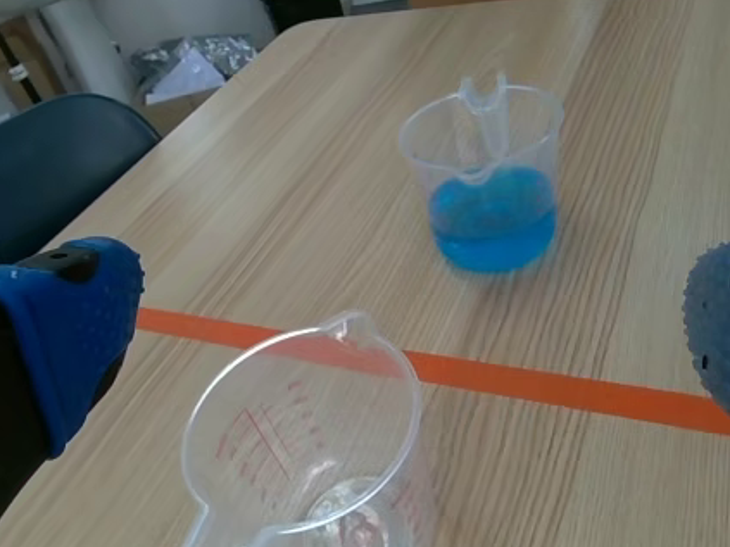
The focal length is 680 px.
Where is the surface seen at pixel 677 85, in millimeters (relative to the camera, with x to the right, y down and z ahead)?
(245, -148, 536)

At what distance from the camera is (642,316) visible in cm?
36.2

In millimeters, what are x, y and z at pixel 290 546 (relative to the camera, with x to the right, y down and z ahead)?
(-25, 91, 223)

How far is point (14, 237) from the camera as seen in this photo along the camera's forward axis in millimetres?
632

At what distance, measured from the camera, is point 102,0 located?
245.3 cm

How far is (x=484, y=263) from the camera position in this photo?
0.408 metres

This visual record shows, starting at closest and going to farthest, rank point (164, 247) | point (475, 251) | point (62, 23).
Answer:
point (475, 251) → point (164, 247) → point (62, 23)

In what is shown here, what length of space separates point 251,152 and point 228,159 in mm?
22

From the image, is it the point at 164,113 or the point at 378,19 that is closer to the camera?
the point at 378,19

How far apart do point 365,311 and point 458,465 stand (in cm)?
13.0

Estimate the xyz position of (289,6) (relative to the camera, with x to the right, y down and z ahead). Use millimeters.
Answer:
(-295, -1039, 2630)

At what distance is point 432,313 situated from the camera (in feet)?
1.328

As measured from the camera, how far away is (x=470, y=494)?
306 millimetres

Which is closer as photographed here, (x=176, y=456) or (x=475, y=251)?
(x=176, y=456)

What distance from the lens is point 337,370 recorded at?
0.294m

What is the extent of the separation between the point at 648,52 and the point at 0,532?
0.598 meters

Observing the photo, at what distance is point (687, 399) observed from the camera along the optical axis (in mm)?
316

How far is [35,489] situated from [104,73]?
2.352 meters

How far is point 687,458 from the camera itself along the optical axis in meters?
0.294

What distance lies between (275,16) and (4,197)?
220.9 cm

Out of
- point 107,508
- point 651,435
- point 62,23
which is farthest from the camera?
point 62,23

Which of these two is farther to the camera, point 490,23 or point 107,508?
point 490,23

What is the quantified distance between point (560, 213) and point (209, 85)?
212.4 cm
